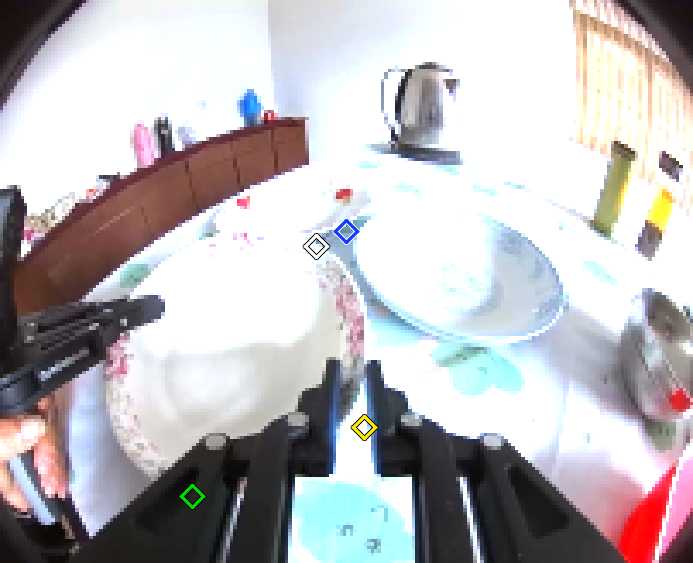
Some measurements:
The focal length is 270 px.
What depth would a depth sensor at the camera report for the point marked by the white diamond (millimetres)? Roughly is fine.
~171 mm
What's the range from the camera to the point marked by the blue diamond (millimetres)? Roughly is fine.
~279 mm
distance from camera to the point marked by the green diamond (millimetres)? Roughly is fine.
~42 mm
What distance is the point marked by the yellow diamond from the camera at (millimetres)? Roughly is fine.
~130 mm
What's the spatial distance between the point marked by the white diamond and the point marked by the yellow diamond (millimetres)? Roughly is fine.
~114 mm
